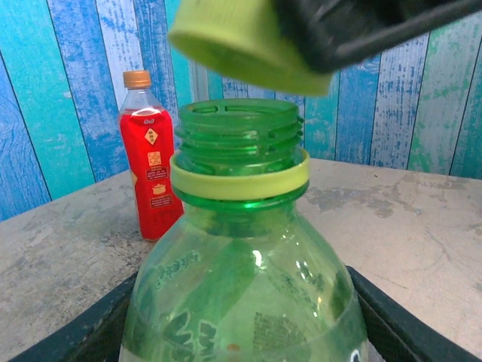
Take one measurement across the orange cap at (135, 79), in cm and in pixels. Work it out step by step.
Physical size ≈ 2.9 cm
Edges: (124, 80), (150, 79)
Size in the image = √((150 − 124)² + (80 − 79)²) = 26 px
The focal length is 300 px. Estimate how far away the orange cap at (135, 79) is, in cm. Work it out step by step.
Distance from the camera = focal length × physical size ÷ size in the image = 300 × 2.9 ÷ 26 = 33.5 cm
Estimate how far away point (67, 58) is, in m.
0.546
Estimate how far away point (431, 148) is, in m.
0.621
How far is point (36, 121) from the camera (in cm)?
51.6
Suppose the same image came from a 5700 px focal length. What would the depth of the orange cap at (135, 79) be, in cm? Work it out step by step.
Distance from the camera = focal length × physical size ÷ size in the image = 5700 × 2.9 ÷ 26 = 635.8 cm
